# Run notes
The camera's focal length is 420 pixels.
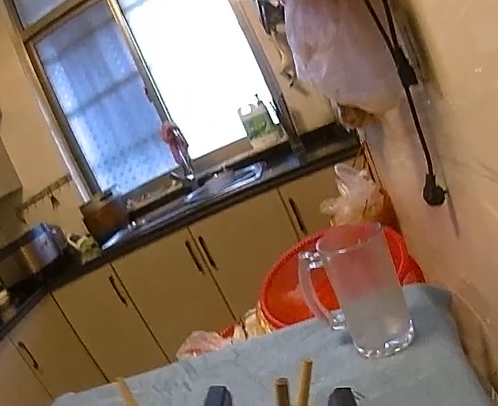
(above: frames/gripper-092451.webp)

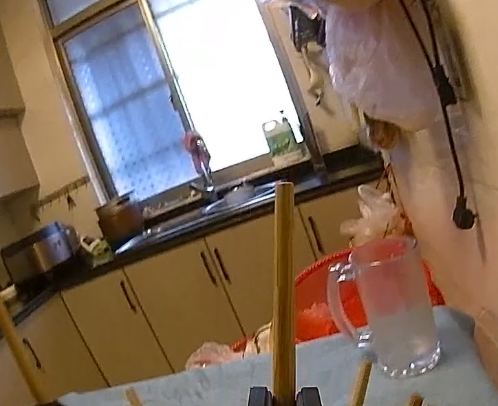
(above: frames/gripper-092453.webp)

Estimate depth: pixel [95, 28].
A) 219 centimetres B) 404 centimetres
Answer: A
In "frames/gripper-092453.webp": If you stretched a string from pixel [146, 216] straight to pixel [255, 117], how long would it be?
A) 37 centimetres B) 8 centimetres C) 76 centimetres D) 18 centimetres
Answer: C
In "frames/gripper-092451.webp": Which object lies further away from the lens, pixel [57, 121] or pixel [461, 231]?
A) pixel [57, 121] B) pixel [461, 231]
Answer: A
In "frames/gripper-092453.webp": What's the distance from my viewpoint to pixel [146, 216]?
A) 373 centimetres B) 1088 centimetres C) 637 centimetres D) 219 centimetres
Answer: D
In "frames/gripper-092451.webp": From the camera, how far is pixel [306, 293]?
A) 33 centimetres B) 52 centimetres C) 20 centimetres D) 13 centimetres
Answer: B
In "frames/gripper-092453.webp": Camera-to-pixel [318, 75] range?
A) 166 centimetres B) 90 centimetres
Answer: A
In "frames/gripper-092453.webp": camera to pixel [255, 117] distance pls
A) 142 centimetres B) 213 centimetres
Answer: B
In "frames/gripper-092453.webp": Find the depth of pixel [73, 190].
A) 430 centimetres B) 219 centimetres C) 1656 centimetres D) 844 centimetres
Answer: B
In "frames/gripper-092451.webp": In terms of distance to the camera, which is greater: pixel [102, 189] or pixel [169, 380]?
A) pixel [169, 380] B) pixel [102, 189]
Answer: B
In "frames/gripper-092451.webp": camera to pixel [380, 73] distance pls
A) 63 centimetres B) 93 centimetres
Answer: A
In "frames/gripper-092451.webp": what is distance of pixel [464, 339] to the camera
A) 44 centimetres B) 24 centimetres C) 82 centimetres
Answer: C
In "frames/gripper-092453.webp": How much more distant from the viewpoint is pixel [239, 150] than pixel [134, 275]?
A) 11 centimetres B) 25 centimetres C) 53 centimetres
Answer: C
